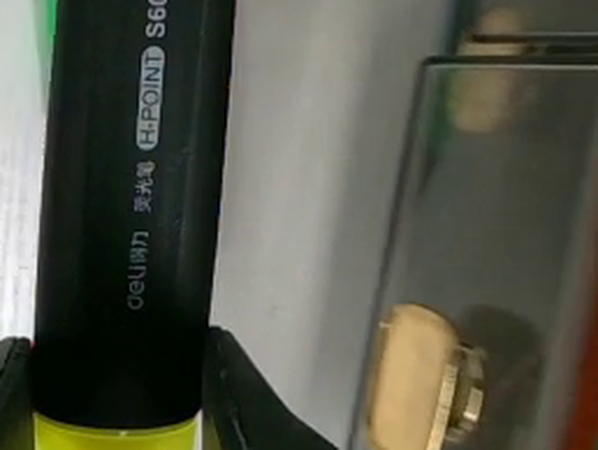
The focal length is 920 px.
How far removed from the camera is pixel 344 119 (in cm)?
33.7

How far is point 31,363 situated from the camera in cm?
12.8

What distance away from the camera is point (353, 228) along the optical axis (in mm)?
348

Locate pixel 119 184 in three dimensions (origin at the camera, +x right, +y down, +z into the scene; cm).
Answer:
(-2.6, -0.6, 12.9)

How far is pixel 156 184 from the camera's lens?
0.130 m

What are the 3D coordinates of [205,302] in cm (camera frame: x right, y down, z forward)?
(-1.4, 1.2, 13.9)

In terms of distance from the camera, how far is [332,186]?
340 millimetres

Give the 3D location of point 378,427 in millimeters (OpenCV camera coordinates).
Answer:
(18, 47, 218)

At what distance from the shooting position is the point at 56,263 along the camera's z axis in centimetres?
13.1

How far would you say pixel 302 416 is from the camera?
13.84 inches

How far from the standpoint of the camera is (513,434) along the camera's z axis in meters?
0.210

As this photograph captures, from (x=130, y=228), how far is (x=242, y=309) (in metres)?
0.202

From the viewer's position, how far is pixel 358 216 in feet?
1.142
